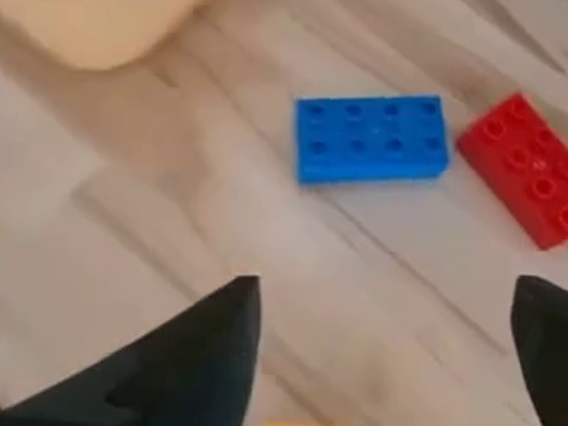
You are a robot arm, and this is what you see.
Of the surface at x=230, y=158 and the surface at x=553, y=404, is the latter farther from the camera?
Answer:
no
Taking depth into account, what's the distance between the red studded plastic brick at x=532, y=168 and the blue studded plastic brick at x=372, y=139? Reply in plain English.
Answer:
It's about 2.7 inches.
From the camera's point of view, which is nearer: the surface at x=238, y=392 or the red studded plastic brick at x=532, y=168? Reply in plain English.
Answer:
The surface at x=238, y=392, I think.
which one closer to camera, the surface at x=228, y=100 or the surface at x=202, y=385? Reply in plain English.
Answer:
The surface at x=202, y=385, it seems.
Along the viewing direction, how far away is the blue studded plastic brick at x=372, y=139? Reply in plain English.
Answer:
Close to 9.0 inches.
camera to the surface at x=307, y=375 distance pls
Reply in plain English.
Answer:
Its depth is about 8.7 inches.
Tell me how far into the scene the surface at x=48, y=262 sits, measured from the camera. Reply in plain English.
Answer:
The camera is 9.2 inches from the surface at x=48, y=262.
